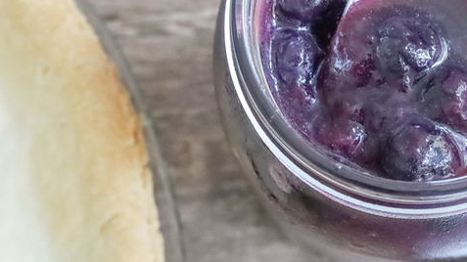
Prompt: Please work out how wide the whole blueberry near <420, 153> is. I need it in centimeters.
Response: 1.6 centimeters.

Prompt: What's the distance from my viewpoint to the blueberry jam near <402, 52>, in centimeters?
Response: 23.9 centimeters.

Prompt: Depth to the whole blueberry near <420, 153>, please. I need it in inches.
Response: 9.0 inches.

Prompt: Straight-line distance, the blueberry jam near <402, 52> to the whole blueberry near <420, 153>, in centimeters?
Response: 2.3 centimeters.

